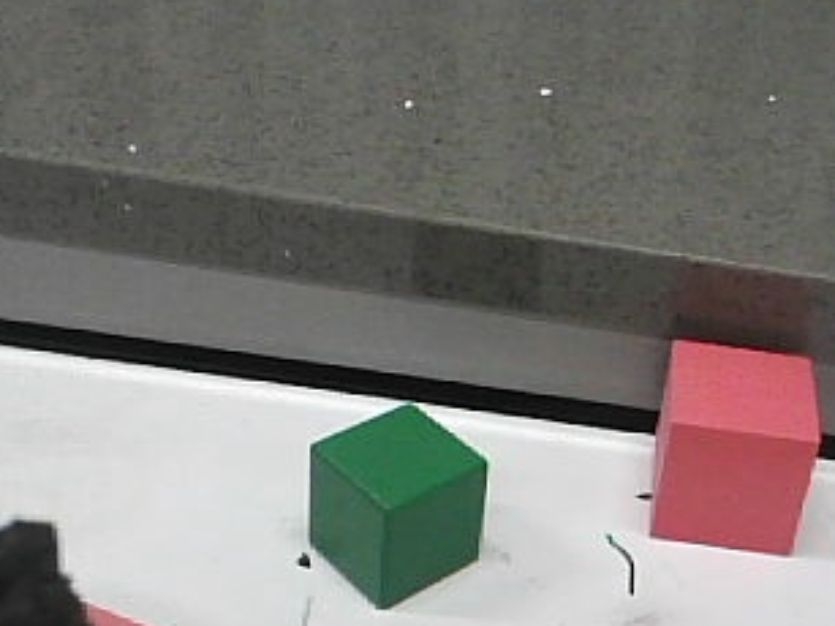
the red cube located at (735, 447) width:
60 mm
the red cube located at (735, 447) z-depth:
513 mm
